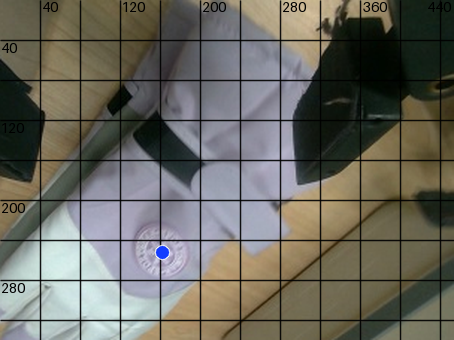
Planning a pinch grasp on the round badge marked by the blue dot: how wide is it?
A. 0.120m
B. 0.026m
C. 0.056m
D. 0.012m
B
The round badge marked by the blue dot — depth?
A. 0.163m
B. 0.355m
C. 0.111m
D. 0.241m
A
